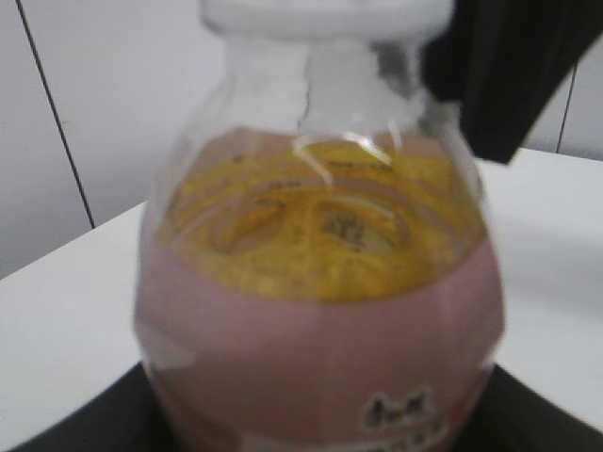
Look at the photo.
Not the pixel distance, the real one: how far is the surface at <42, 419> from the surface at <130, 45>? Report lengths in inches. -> 16.5
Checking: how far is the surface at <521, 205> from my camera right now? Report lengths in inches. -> 19.4
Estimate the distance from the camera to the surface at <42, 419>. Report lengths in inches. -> 11.1
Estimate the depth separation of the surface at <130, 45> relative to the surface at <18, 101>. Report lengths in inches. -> 3.2
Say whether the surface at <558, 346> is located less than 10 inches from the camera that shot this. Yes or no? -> No
